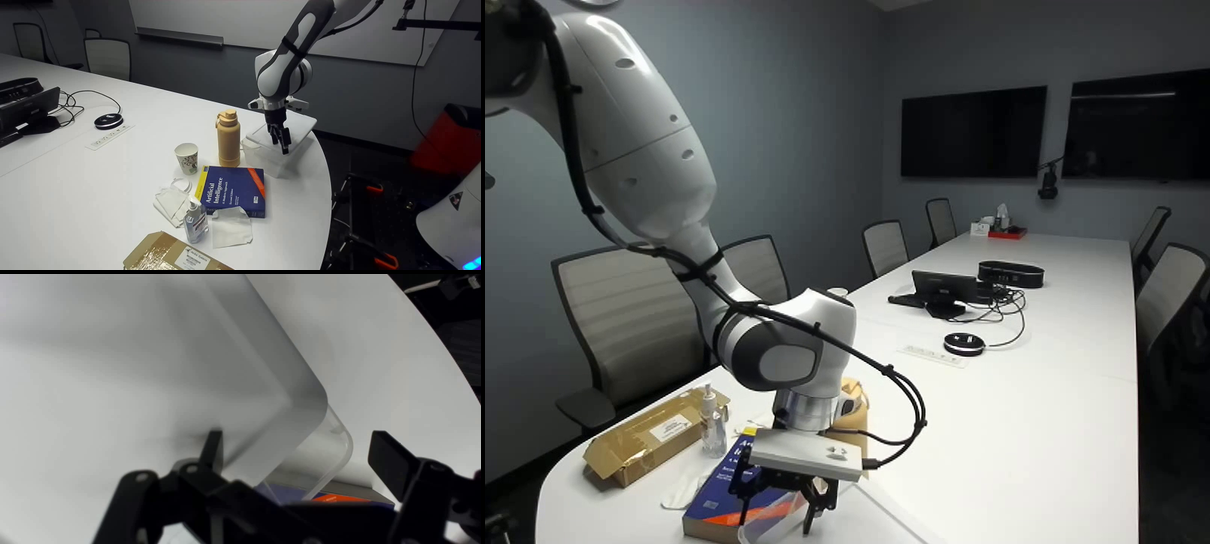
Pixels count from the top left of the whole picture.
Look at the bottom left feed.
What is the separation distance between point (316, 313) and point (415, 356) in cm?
14.5

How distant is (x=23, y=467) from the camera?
0.14 meters

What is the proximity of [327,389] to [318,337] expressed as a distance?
0.06 m

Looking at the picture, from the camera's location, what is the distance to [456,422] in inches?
15.05

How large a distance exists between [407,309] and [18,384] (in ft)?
1.24

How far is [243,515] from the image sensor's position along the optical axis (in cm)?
8.2

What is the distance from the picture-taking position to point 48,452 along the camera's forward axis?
14.2cm

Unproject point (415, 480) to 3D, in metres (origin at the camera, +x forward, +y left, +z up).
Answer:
(0.098, -0.061, -0.025)

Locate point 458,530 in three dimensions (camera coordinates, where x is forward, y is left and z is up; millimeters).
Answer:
(425, -332, -186)

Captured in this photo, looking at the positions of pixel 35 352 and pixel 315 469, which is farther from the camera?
pixel 315 469

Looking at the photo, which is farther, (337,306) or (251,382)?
(337,306)

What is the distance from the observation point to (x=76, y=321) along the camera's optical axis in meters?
0.14

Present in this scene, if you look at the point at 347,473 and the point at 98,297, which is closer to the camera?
the point at 98,297

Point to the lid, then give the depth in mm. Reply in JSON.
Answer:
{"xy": [150, 397], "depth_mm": 148}

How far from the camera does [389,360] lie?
33.6cm

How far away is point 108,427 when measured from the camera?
14.6cm

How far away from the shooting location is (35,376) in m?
0.14

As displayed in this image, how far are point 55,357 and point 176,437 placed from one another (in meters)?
0.07
